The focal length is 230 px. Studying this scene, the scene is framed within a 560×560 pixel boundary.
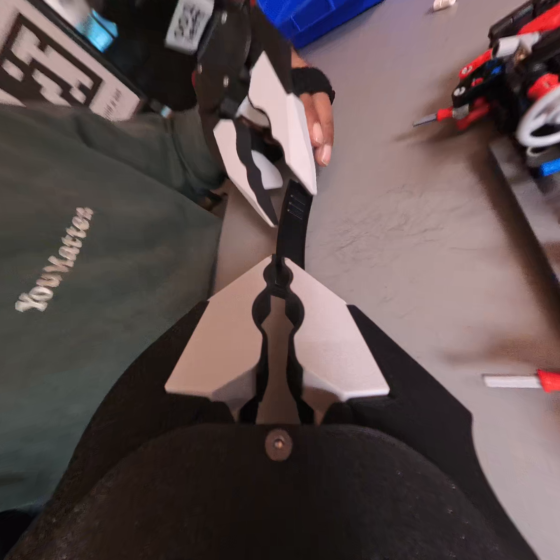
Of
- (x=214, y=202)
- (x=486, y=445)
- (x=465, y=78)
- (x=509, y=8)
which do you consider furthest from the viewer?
(x=214, y=202)

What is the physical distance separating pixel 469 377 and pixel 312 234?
0.15 meters

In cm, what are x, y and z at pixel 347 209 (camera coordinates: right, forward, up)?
(5.7, 19.6, 5.8)

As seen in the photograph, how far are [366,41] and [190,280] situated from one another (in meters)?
0.35

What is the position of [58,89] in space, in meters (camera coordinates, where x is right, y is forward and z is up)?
(-0.500, 0.531, 0.430)

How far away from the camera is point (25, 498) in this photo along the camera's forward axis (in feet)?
0.62

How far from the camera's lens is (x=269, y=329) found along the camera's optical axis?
0.666 ft

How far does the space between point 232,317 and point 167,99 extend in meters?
1.17

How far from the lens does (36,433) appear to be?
0.608 feet

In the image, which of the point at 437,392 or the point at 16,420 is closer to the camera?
the point at 437,392

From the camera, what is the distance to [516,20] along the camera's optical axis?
124 mm

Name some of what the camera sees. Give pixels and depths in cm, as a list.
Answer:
- long curved black Lego panel (293,224): 17.4 cm
- blue bin (309,18): 33.6 cm
- grey axle (515,383): 8.4 cm

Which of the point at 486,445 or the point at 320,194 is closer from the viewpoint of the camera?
the point at 486,445

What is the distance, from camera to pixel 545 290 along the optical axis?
101 millimetres

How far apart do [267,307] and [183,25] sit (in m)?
0.22

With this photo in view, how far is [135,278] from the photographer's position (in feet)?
0.81

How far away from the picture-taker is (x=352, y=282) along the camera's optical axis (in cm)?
16.6

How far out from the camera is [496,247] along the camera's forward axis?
0.388 ft
